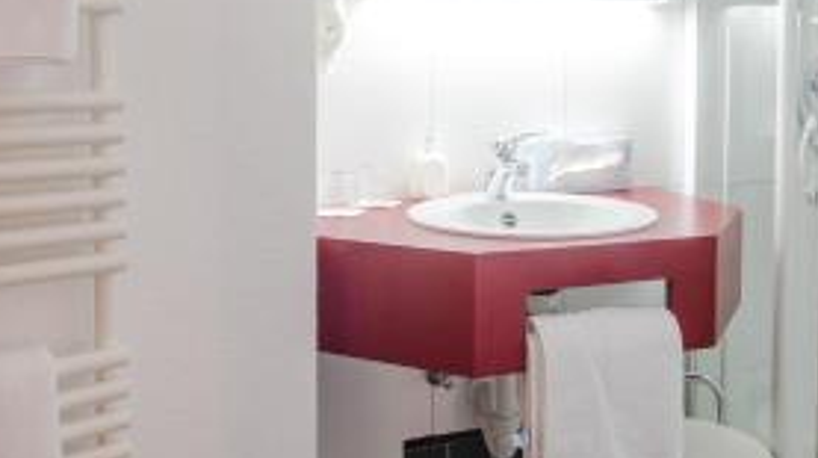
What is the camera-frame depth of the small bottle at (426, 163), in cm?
171.9
